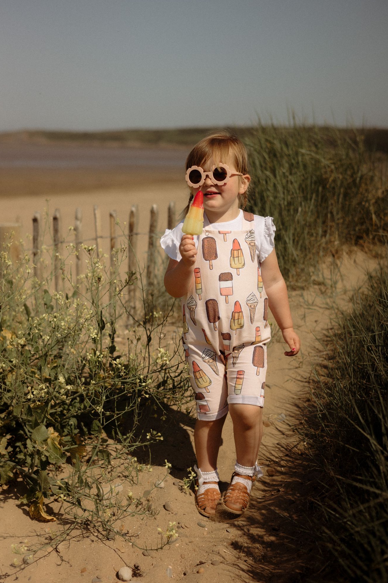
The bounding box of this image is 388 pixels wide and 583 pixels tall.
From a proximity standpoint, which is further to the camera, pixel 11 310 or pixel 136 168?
pixel 136 168

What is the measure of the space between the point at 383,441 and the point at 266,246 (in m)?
0.98

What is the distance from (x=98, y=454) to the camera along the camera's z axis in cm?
256

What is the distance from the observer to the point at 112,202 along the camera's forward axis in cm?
1363

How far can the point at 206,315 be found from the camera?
7.30ft

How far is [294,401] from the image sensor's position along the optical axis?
308cm

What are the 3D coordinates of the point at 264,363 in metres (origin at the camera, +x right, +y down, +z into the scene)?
(0.32, 0.33, 2.30)

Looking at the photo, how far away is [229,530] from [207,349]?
0.79 metres

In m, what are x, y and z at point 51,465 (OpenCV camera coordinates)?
(-0.71, 0.87, 2.50)

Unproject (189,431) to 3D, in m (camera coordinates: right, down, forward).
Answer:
(-0.03, 0.81, 2.91)

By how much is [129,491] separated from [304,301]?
2.32 m

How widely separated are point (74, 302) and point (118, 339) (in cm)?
125

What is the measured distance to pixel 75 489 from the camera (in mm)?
2241

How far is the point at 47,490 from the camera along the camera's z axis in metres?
2.20

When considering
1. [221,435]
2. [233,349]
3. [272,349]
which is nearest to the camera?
[233,349]

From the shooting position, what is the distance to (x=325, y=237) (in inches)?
197

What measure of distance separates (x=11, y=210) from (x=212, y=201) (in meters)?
10.1

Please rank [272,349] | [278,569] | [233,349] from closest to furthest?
[278,569], [233,349], [272,349]

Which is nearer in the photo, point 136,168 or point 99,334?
point 99,334

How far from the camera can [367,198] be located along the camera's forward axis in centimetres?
516

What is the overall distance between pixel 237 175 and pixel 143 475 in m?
1.54

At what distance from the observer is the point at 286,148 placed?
5.15 meters

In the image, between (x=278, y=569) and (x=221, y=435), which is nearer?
(x=278, y=569)
